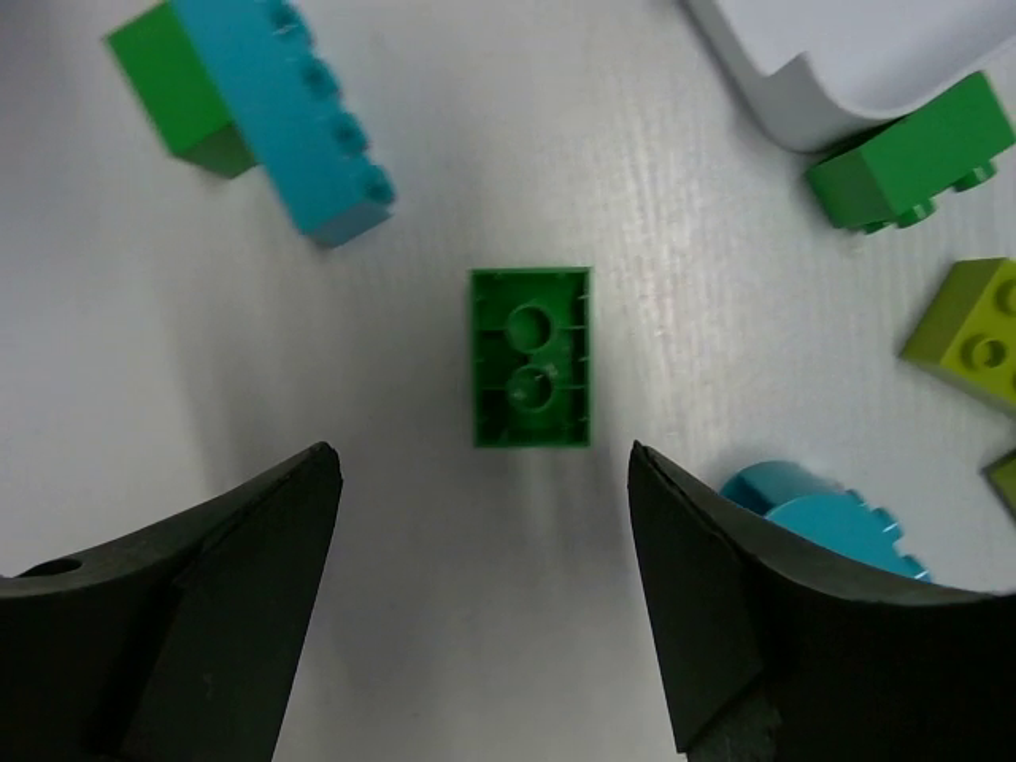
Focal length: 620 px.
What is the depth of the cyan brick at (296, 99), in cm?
15.2
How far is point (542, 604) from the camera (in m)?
0.198
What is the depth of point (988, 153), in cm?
14.3
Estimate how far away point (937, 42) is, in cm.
16.6
